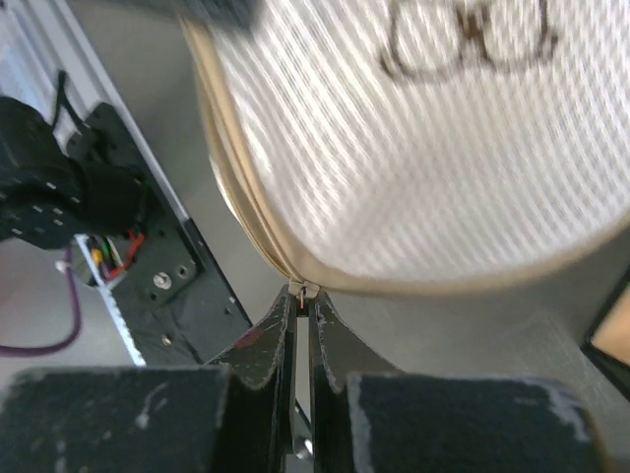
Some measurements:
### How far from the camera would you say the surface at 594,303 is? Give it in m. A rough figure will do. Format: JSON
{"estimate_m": 0.22}

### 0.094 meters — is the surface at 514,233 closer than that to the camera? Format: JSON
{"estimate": false}

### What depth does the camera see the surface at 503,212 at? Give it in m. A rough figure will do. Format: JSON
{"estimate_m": 0.12}

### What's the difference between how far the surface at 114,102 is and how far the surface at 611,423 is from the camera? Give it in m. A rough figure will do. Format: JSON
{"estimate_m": 0.15}

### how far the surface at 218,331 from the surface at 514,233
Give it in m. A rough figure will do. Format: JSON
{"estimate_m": 0.26}

